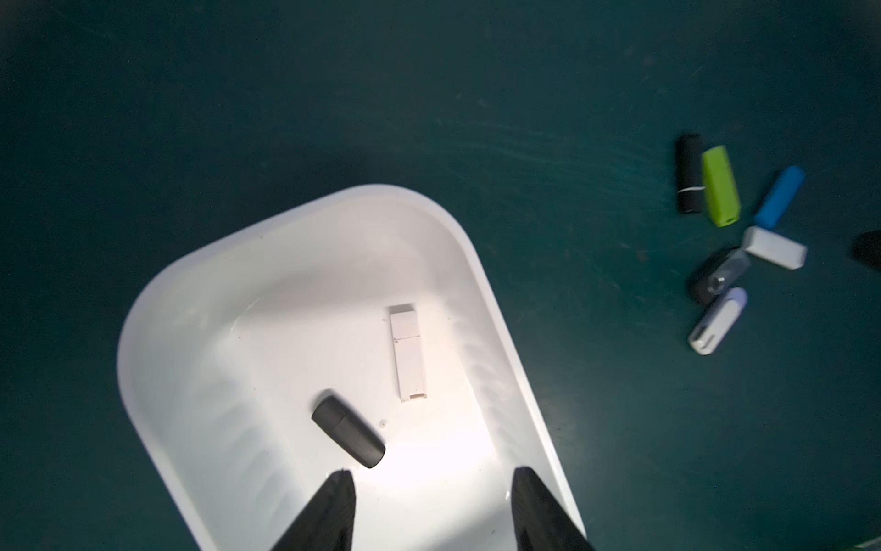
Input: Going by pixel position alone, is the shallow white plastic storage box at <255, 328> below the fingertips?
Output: No.
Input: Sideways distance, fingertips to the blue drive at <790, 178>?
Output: 29.1 cm to the right.
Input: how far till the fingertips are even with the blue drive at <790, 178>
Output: 20.1 cm.
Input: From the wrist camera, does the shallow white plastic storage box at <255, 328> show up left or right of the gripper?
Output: Left.
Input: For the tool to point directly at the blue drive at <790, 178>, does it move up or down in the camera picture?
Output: Up.
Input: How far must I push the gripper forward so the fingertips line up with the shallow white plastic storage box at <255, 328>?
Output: 9.6 cm.
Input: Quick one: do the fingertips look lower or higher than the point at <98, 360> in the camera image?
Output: Lower.
